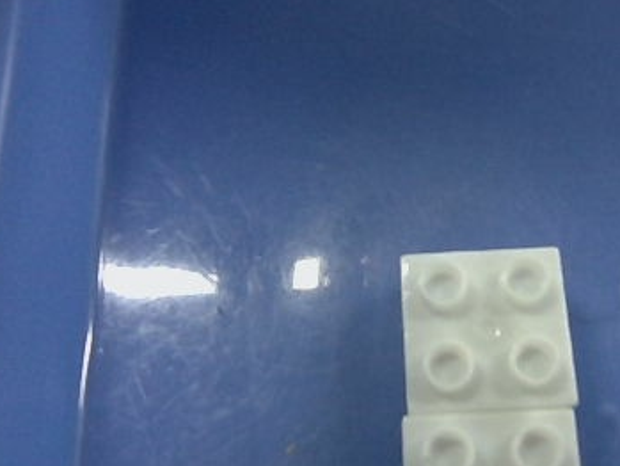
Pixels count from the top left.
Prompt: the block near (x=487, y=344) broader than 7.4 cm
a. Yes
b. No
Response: b

